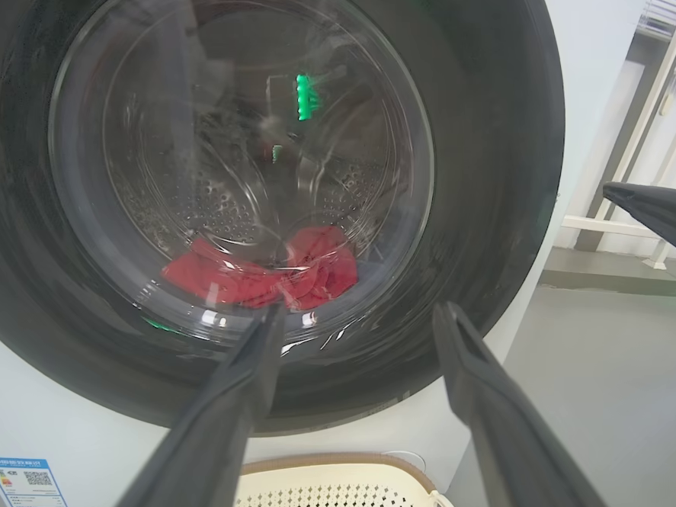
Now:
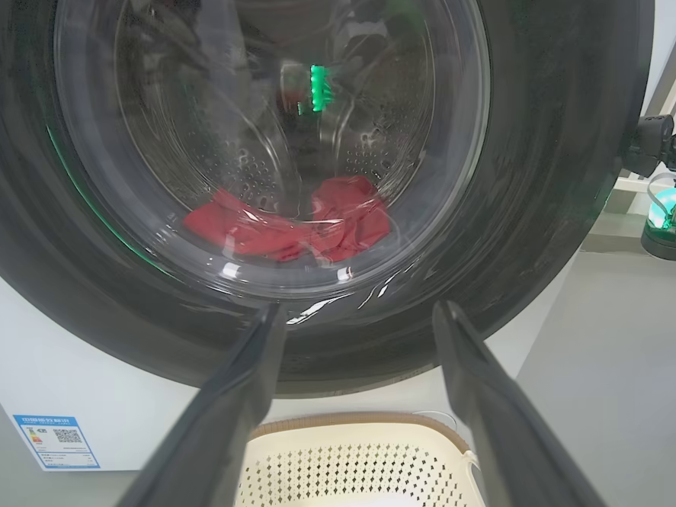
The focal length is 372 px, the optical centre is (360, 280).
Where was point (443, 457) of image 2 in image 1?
[412, 497]
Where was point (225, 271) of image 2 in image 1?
[203, 319]
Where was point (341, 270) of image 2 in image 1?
[305, 315]
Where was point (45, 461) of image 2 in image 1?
[13, 504]
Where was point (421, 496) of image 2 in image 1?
out of view
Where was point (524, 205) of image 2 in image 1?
[475, 260]
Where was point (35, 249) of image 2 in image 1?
[18, 299]
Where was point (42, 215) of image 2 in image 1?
[27, 267]
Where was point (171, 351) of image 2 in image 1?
[145, 395]
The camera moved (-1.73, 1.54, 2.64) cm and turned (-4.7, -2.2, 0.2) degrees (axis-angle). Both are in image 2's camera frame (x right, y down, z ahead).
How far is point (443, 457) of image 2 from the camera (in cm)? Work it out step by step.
Same point in image 1: (412, 497)
Lens distortion: small
Without the rotation = (412, 497) rotated by (4.7, 2.2, -0.2) degrees = (425, 459)
Disparity in x = 425 - 443 = -18 px
Pixels from centre = 425 - 360 = 65 px
Depth = (focal length × move right - pixels from centre × move ahead) / disparity = (372 × (-1.73) - 65 × 2.64) / (-18) = (-643.56 - 171.6) / (-18) = -815.16 / (-18) = 45.3 cm
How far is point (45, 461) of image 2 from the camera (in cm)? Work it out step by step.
Same point in image 1: (13, 504)
Lens distortion: too large to triangulate
Depth ≈ 45.5 cm
